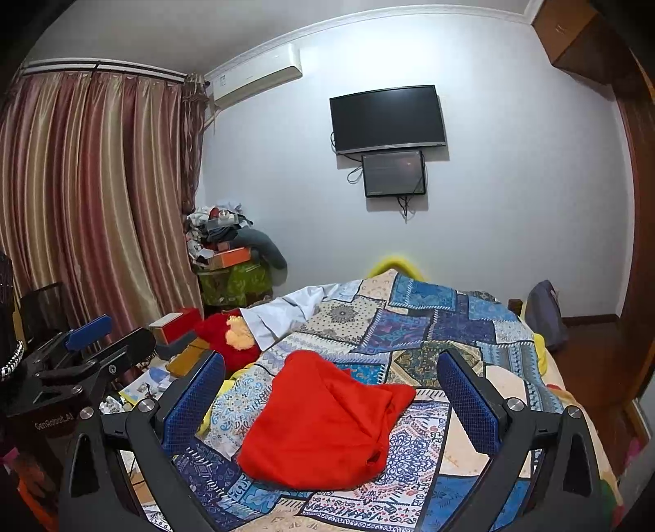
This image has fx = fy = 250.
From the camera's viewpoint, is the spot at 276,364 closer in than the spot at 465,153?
yes
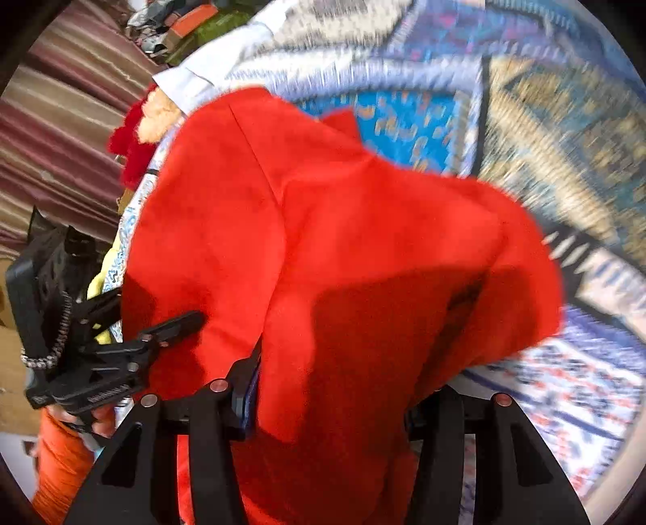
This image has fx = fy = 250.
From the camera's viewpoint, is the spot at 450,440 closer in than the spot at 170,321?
yes
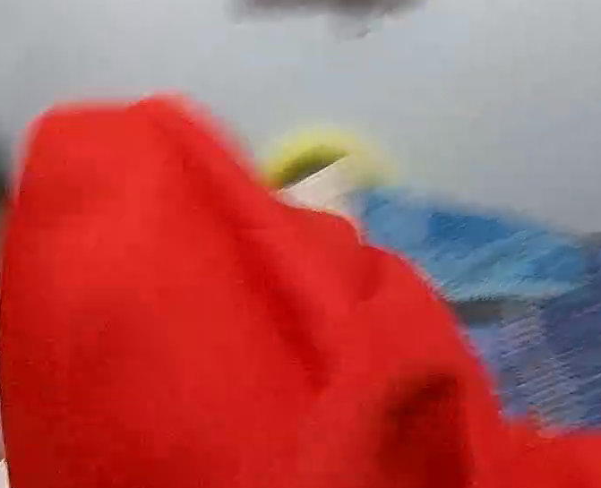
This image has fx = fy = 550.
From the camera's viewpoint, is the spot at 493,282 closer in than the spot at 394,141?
yes
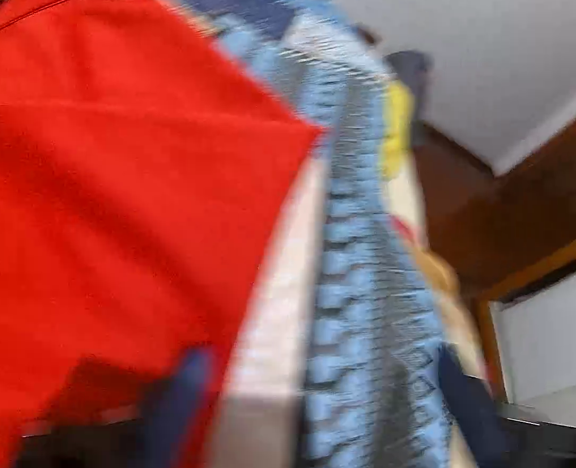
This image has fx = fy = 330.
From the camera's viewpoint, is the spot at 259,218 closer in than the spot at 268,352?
no
